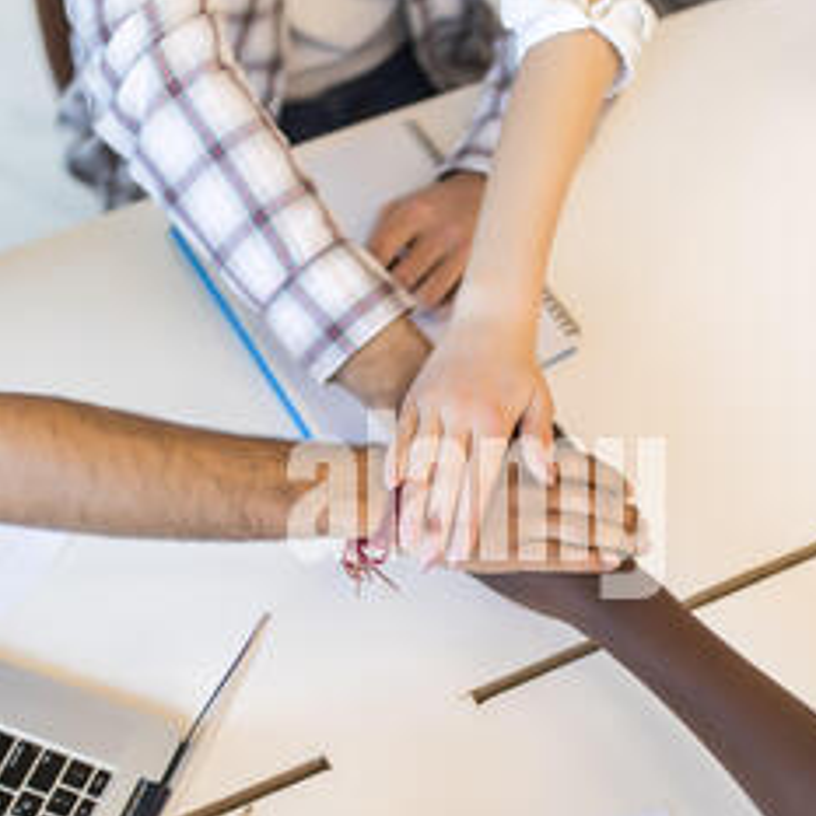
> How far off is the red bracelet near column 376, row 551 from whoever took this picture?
Roughly 106.8 centimetres.
